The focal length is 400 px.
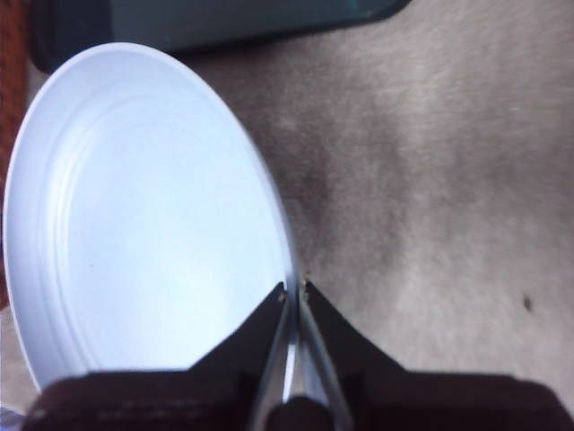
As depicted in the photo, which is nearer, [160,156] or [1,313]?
[160,156]

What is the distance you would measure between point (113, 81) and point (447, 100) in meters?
0.14

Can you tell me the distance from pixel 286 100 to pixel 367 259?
0.09m

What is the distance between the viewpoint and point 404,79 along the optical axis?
18.3 cm

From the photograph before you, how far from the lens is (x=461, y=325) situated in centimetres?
17.5

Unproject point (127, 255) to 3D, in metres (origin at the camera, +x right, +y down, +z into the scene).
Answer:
(-0.084, 0.021, 0.205)

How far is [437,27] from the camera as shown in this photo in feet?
0.58

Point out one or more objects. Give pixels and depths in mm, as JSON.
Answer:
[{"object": "blue plate", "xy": [144, 224], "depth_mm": 197}]

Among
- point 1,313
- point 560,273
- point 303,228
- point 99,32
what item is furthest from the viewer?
point 1,313

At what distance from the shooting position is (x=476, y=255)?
0.563 feet

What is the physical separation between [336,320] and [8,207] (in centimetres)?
19.5

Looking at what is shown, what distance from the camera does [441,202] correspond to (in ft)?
0.58

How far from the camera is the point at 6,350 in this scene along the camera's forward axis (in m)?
0.33

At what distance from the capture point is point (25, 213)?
21.5 centimetres

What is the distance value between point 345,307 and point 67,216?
154 millimetres

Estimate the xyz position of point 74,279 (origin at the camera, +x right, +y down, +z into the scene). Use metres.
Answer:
(-0.119, 0.036, 0.221)

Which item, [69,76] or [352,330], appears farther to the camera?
[69,76]

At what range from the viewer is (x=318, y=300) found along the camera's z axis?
0.11 meters
